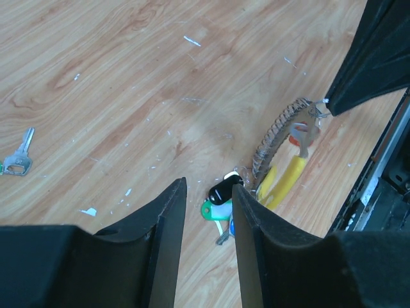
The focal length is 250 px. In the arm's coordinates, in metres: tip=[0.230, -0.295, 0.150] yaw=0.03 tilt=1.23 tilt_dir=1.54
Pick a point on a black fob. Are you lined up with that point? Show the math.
Black fob: pixel (222, 190)
Going straight down, the gripper lands at: (185, 214)
Error right in the image ≈ 0.039 m
Error up in the image ≈ 0.027 m
Image right, in the arm's axes = (cos(yaw), sin(yaw)) = (cos(0.03), sin(0.03)) = (1.000, 0.030)
Image up, in the arm's axes = (-sin(yaw), cos(yaw)) = (-0.030, 1.000)
Move = error right × image right + error up × image up = 0.039 × (1.000, 0.030) + 0.027 × (-0.030, 1.000) = (0.038, 0.028) m
Target = tip + move = (0.230, -0.295) + (0.038, 0.028) = (0.268, -0.267) m
Length of the move = √(0.038² + 0.028²) = 0.047 m
Lined up (within 0.02 m)? 0.047 ≥ 0.02, so no
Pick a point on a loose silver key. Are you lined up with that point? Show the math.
Loose silver key: pixel (19, 157)
Going straight down, the gripper lands at: (185, 214)
Error right in the image ≈ -0.177 m
Error up in the image ≈ 0.047 m
Image right, in the arm's axes = (cos(yaw), sin(yaw)) = (cos(0.03), sin(0.03)) = (1.000, 0.030)
Image up, in the arm's axes = (-sin(yaw), cos(yaw)) = (-0.030, 1.000)
Move = error right × image right + error up × image up = -0.177 × (1.000, 0.030) + 0.047 × (-0.030, 1.000) = (-0.178, 0.042) m
Target = tip + move = (0.230, -0.295) + (-0.178, 0.042) = (0.052, -0.253) m
Length of the move = √((-0.178)² + 0.042²) = 0.183 m
Lined up (within 0.02 m)? 0.183 ≥ 0.02, so no
